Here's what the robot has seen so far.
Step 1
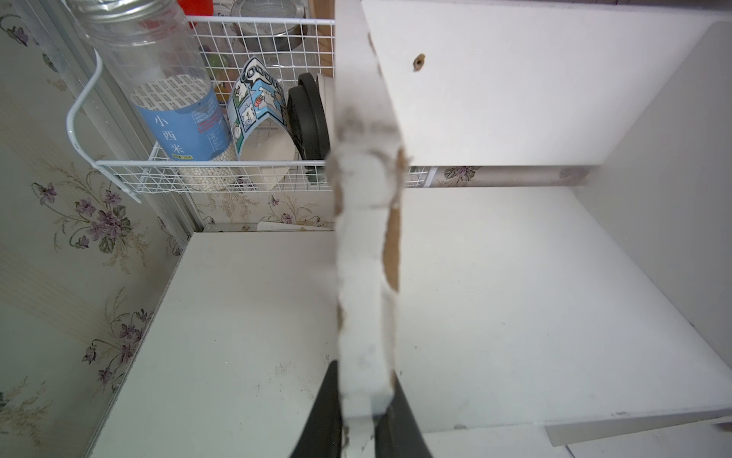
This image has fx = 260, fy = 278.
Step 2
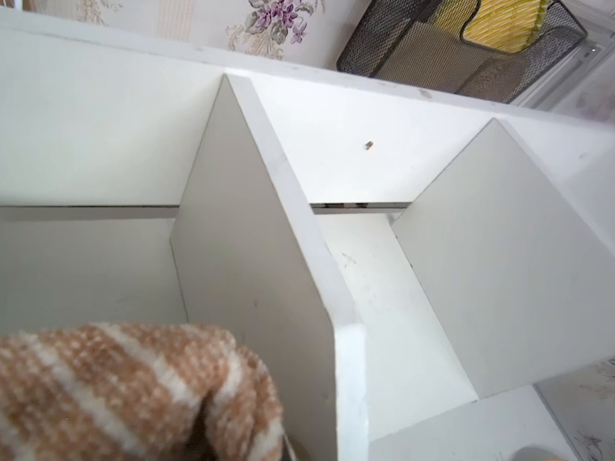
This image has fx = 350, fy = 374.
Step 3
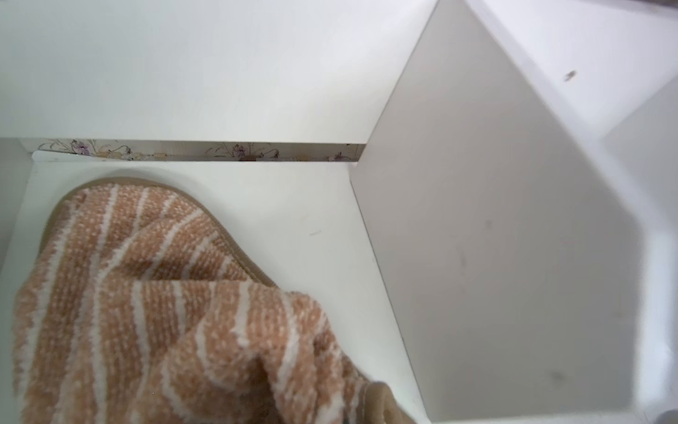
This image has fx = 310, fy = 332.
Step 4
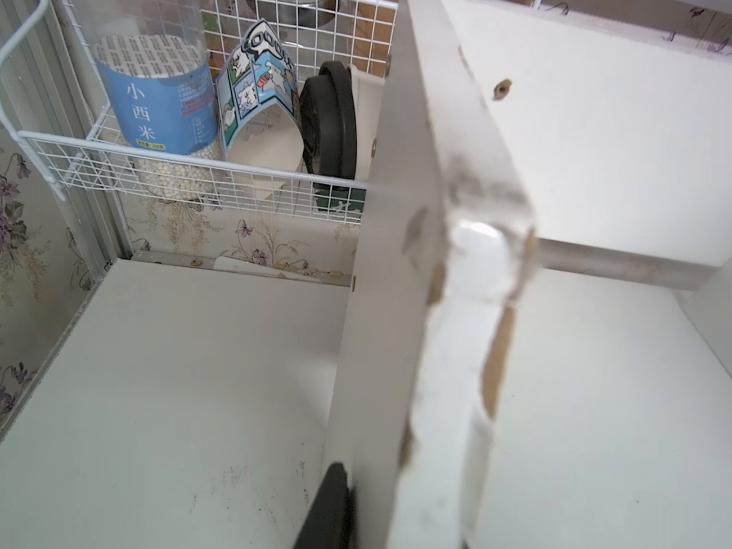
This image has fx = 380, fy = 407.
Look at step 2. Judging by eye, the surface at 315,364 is 10.2 cm from the camera.
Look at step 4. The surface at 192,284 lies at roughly 48.6 cm from the camera.
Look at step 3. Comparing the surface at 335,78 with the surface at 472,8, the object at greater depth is the surface at 335,78.
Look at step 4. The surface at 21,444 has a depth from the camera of 34.6 cm.
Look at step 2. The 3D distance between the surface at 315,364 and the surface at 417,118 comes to 16.4 cm.
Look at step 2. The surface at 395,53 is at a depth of 39.9 cm.
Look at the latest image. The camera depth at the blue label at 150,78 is 20.9 cm.
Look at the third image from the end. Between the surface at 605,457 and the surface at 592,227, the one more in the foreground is the surface at 592,227.
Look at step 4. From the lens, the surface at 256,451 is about 36.8 cm away.
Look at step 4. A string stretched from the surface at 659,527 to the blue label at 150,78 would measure 29.4 cm.
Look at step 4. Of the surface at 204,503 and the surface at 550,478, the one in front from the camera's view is the surface at 550,478.
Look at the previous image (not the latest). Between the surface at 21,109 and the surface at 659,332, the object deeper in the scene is the surface at 21,109.
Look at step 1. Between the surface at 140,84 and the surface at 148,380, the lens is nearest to the surface at 140,84.
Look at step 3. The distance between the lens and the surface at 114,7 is 10.2 cm.
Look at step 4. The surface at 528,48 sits 12.0 cm from the camera.
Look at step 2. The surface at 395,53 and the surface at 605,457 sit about 74.1 cm from each other.
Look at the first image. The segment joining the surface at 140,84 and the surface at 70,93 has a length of 25.1 cm.
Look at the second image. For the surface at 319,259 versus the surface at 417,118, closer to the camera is the surface at 319,259.
